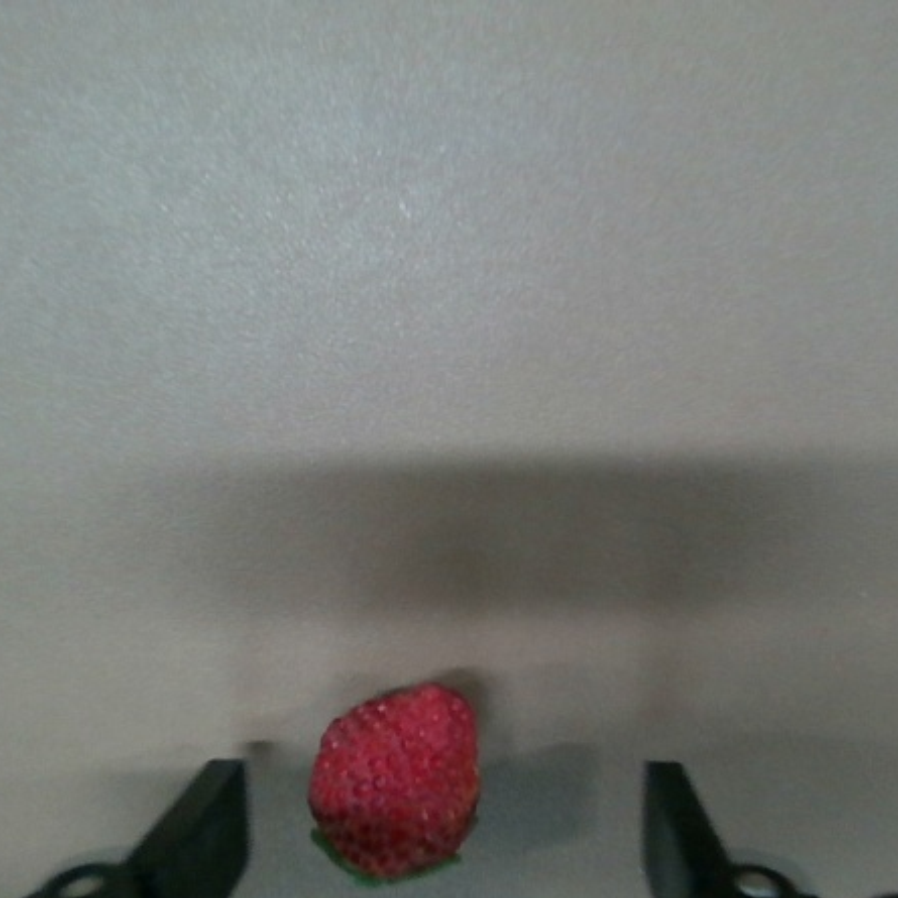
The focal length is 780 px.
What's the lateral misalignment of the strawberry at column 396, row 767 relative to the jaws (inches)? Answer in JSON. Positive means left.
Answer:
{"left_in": 0.3}
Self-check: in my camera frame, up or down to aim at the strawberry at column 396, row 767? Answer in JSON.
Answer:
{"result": "up"}
